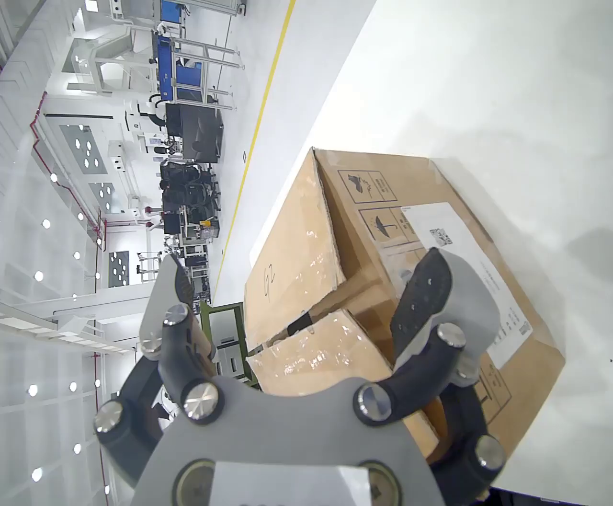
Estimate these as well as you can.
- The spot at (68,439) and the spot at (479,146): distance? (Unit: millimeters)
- I'd say 6987 millimeters.
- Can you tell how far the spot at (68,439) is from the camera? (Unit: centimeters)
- Depth: 391.7 centimeters.
